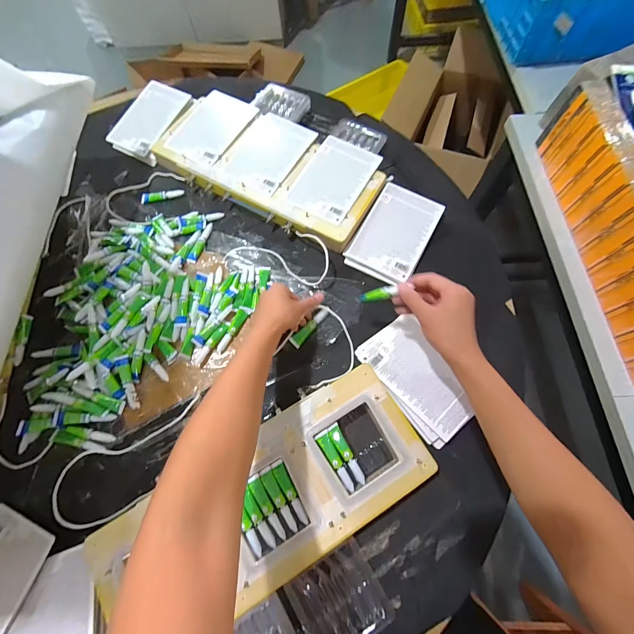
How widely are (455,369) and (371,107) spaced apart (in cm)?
178.2

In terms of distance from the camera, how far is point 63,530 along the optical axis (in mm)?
406

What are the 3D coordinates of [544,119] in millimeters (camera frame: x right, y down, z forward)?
(451, -393, 618)

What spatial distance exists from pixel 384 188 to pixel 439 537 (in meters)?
0.551

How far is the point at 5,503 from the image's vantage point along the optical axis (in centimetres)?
43.1

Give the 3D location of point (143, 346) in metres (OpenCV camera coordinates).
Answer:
(-0.267, 0.046, 0.480)

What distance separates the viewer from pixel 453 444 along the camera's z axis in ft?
1.466

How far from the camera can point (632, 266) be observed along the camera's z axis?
0.444 meters

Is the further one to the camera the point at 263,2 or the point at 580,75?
the point at 263,2

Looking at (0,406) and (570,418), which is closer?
(0,406)

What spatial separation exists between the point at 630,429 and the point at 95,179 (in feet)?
3.358

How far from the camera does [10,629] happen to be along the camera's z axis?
0.367 meters

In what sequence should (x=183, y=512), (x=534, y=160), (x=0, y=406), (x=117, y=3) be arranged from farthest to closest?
(x=117, y=3)
(x=534, y=160)
(x=0, y=406)
(x=183, y=512)

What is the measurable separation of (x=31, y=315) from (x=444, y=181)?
0.778 meters

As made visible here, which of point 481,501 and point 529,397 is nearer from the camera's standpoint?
point 481,501

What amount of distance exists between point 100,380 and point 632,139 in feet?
2.900

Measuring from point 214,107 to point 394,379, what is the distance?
619 mm

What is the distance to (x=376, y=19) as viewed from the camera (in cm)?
205.2

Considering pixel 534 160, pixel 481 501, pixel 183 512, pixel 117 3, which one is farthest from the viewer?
pixel 117 3

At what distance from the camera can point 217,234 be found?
22.42 inches

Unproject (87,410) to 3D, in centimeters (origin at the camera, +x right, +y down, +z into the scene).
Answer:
(-33.5, 13.6, 45.5)

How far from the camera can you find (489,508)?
0.416m

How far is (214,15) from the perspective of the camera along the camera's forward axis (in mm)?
1770
